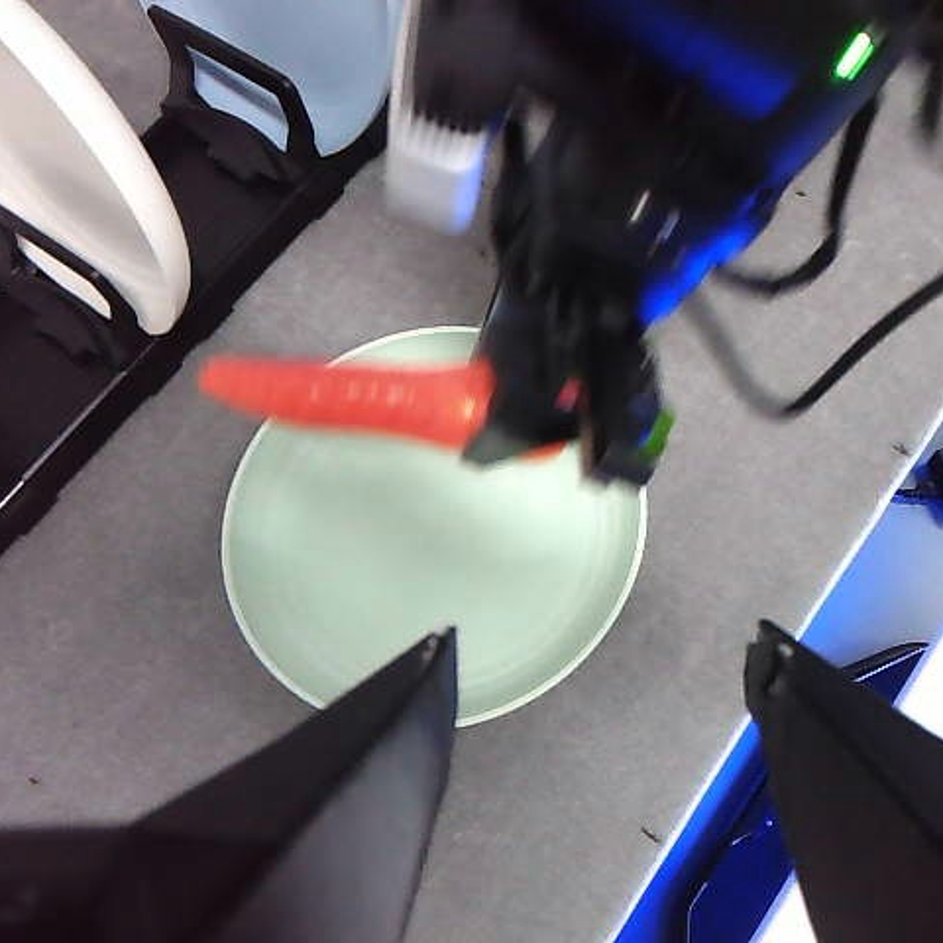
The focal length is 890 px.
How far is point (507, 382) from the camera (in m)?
0.268
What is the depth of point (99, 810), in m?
0.402
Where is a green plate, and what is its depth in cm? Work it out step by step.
Pixel: (362, 541)
Edge pixels: (222, 561), (625, 595)
Size in pixels = sqrt((625 - 222)^2 + (595 - 561)^2) = 404 px
True size: about 18.8 cm
Depth = focal length * true size / size in pixels = 890 * 18.8 / 404 = 41.4 cm
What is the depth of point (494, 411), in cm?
27.3
